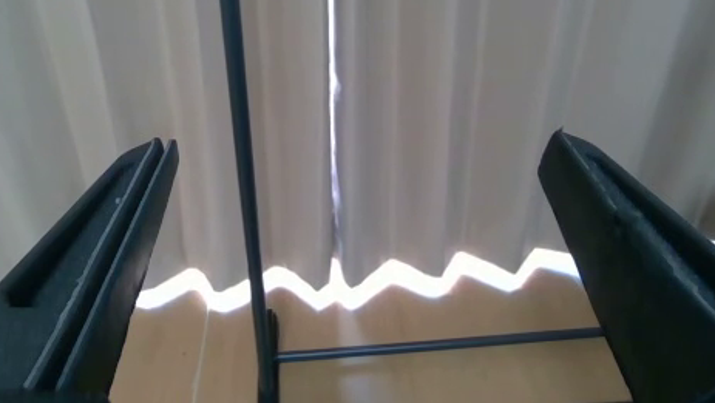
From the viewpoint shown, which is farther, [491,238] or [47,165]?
[491,238]

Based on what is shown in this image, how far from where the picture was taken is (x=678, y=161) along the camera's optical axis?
3.464 ft

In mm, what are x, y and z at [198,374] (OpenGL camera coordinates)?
(-304, -327, -948)

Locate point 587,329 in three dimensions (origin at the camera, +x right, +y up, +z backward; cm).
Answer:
(44.9, -25.1, -104.2)

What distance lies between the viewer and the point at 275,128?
94.5 cm

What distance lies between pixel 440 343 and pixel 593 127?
51.0cm

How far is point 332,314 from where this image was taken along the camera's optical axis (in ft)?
3.54

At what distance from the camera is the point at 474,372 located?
3.182ft

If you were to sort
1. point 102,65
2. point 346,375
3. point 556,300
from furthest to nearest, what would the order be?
point 556,300
point 346,375
point 102,65

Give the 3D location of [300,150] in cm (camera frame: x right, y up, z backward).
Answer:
(-11.2, 9.8, -95.0)

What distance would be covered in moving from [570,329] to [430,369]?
1.010 ft

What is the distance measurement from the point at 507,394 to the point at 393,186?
0.43m

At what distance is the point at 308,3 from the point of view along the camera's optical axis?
794mm

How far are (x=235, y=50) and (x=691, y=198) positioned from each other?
40.05 inches

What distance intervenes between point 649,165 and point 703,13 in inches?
11.89

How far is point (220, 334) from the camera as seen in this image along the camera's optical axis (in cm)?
102.8

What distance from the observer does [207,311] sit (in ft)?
3.54

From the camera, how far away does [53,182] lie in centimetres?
94.3

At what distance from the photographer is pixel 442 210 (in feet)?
3.44

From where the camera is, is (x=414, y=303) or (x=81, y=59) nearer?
(x=81, y=59)

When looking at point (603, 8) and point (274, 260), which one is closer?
point (603, 8)

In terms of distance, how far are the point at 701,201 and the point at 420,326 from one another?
656 millimetres

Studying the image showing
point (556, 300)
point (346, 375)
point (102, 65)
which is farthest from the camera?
point (556, 300)
